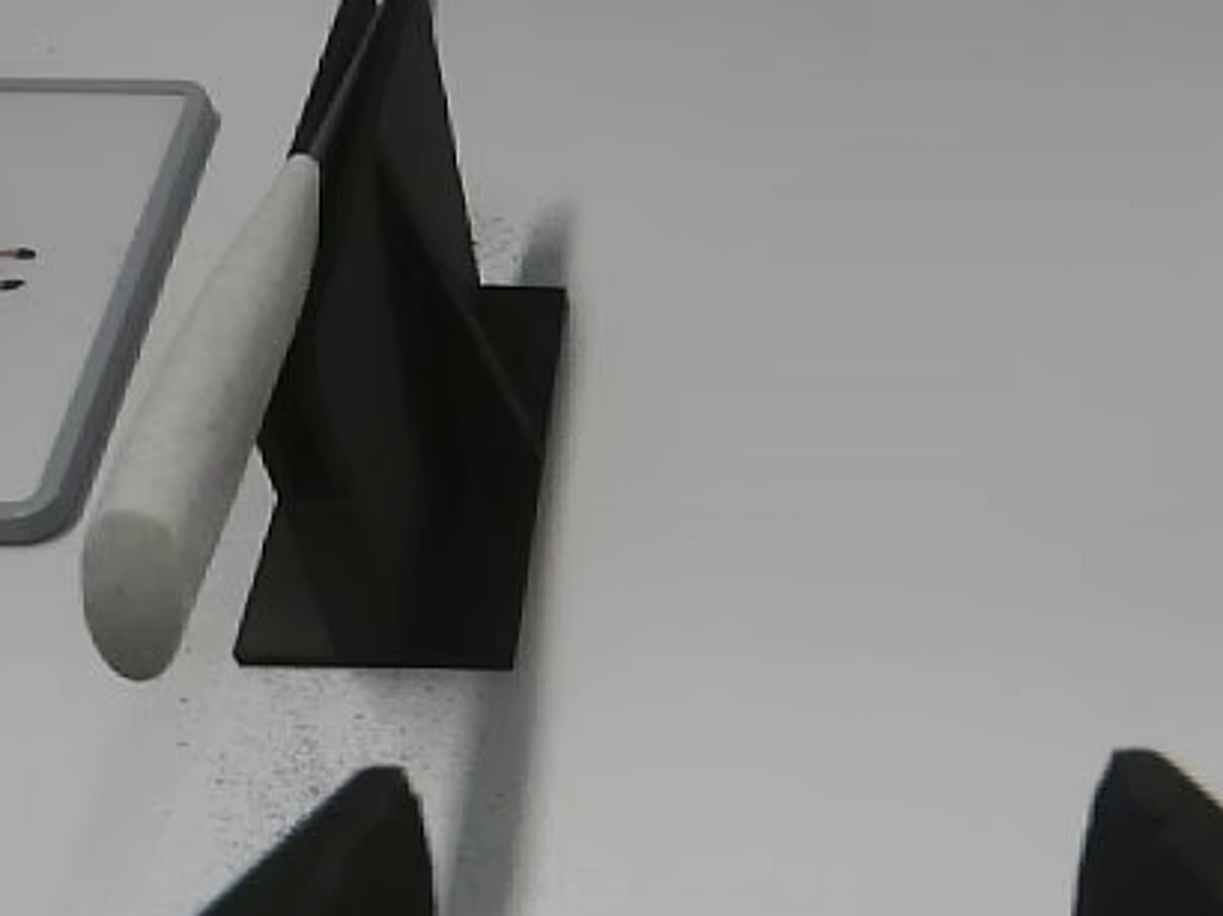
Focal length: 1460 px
Input: I'd like to know the width of the handle located at (192, 449).
(A) 44 millimeters (B) 22 millimeters
Output: B
Input: nearer the camera? the handle located at (192, 449) or the stand located at (416, 389)
(A) the stand (B) the handle
Output: B
